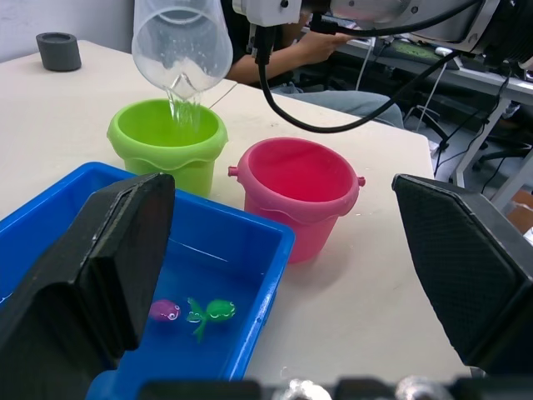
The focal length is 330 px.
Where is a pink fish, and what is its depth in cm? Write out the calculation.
Location: (164, 310)
Opposite edges: (164, 299), (164, 321)
Size in pixels = 321 - 299 = 22 px
Physical size ≈ 1.6 cm
Depth = focal length × physical size / size in pixels = 330 × 1.6 / 22 = 24.0 cm
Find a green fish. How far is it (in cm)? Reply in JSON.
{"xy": [217, 310], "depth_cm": 25.4}
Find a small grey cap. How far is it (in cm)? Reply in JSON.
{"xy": [59, 51], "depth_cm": 58.9}
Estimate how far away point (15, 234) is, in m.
0.23
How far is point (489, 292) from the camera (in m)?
0.06
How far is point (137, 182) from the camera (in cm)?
7.9
